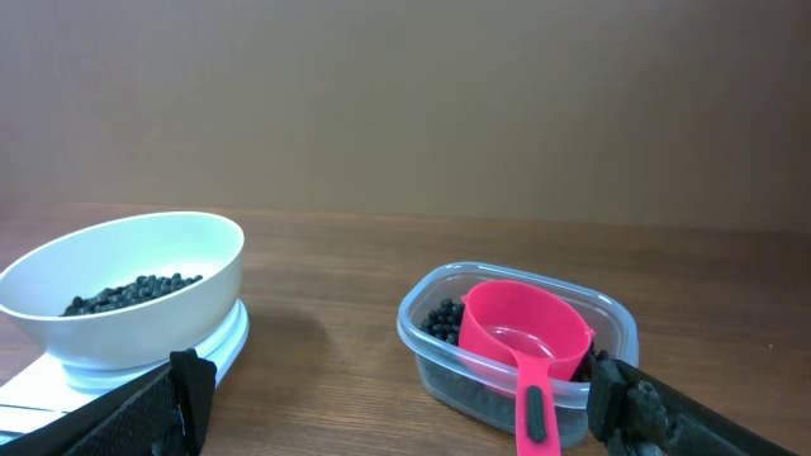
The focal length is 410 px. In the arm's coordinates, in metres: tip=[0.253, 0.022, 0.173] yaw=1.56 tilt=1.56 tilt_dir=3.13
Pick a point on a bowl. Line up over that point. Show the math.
Bowl: at (127, 274)
Going straight down, the gripper lands: below the picture
Offset right in the picture: about -0.259 m
Offset up in the picture: about 0.254 m
Picture right, in the arm's axes = (cos(yaw), sin(yaw)) = (cos(1.56), sin(1.56)) = (0.011, 1.000)
Picture up, in the arm's axes = (-sin(yaw), cos(yaw)) = (-1.000, 0.011)
Move = offset right * picture right + offset up * picture up = -0.259 * (0.011, 1.000) + 0.254 * (-1.000, 0.011) = (-0.257, -0.256) m
Target = tip + move = (0.253, 0.022) + (-0.257, -0.256) = (-0.004, -0.234) m
Length of the move = sqrt((-0.257)^2 + (-0.256)^2) = 0.363 m
Lined up to begin with (within 0.02 m)? 0.363 >= 0.02, so no
